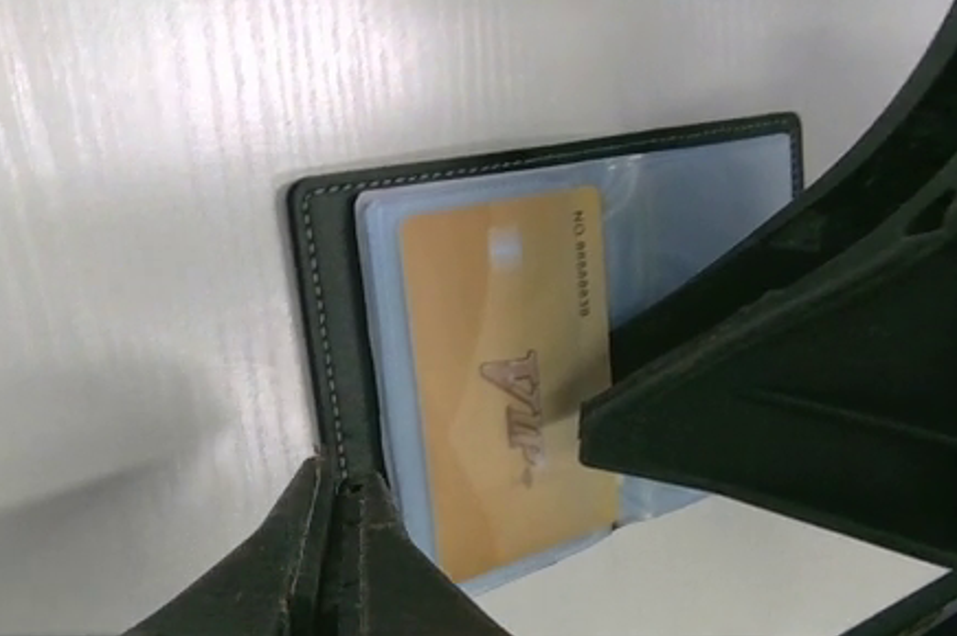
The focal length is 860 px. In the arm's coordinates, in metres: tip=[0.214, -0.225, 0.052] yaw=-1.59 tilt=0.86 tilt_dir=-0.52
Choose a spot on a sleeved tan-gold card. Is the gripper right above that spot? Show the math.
Sleeved tan-gold card: pixel (505, 275)
Where the gripper would land: (267, 447)
Gap right in the image: about 0.052 m
Gap up in the image: about 0.036 m
Image right, in the arm's axes = (cos(yaw), sin(yaw)) = (cos(-1.59), sin(-1.59)) = (-0.019, -1.000)
Image up, in the arm's axes = (-sin(yaw), cos(yaw)) = (1.000, -0.019)
Move = gap right * image right + gap up * image up = 0.052 * (-0.019, -1.000) + 0.036 * (1.000, -0.019) = (0.035, -0.053) m
Target = tip + move = (0.214, -0.225) + (0.035, -0.053) = (0.249, -0.278) m
Length of the move = sqrt(0.035^2 + (-0.053)^2) = 0.064 m
Lined up (within 0.02 m)? 0.064 >= 0.02, so no
